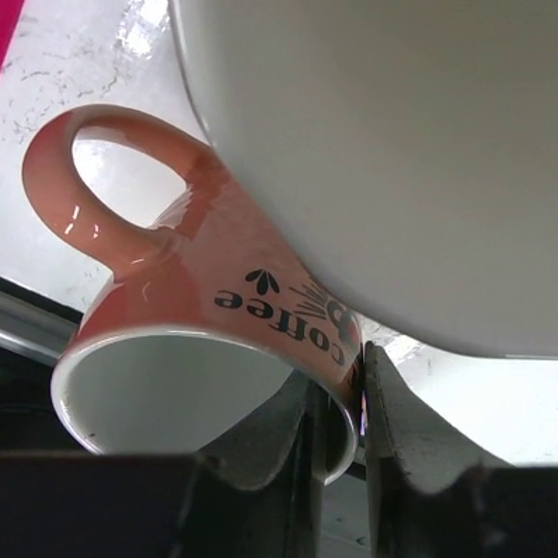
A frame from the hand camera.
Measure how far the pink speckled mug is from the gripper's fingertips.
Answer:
approximately 2.1 inches
